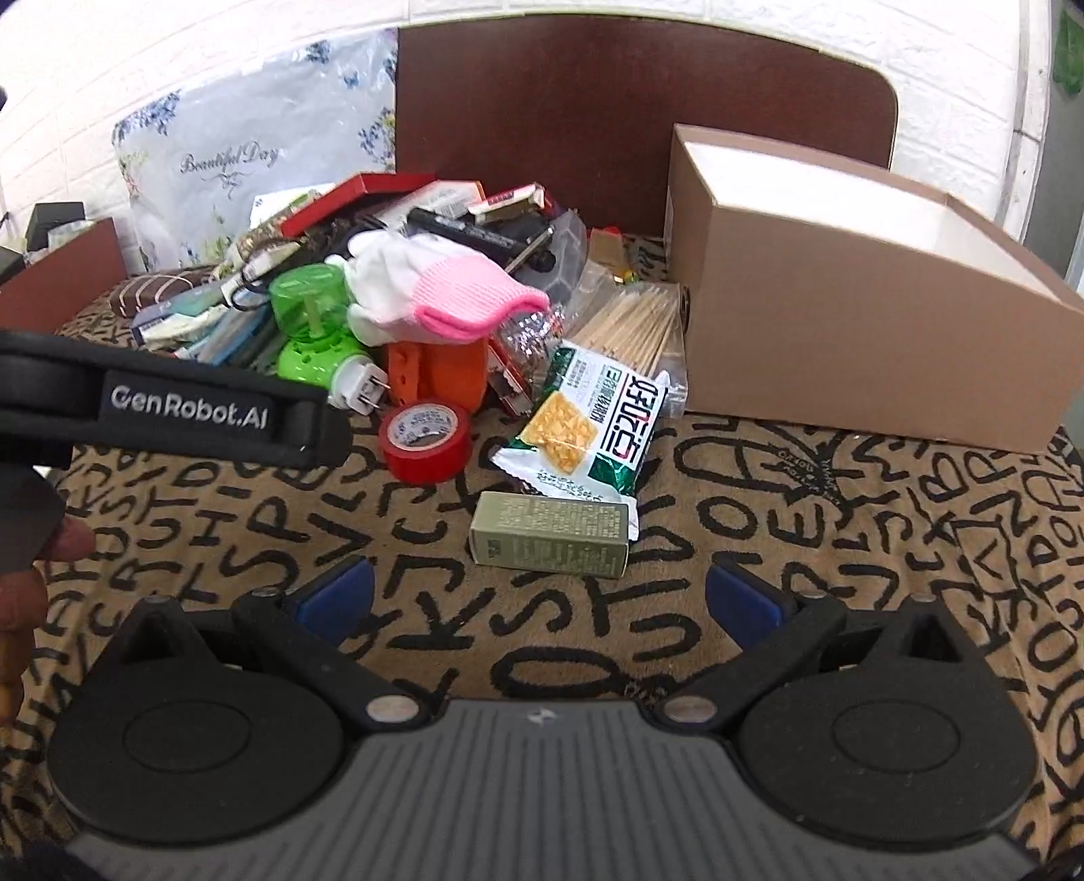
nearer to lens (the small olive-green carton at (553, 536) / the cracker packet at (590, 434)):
The small olive-green carton
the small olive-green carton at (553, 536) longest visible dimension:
5.9 centimetres
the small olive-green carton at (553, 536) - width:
2.9 centimetres
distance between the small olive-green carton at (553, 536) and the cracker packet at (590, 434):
5.0 centimetres
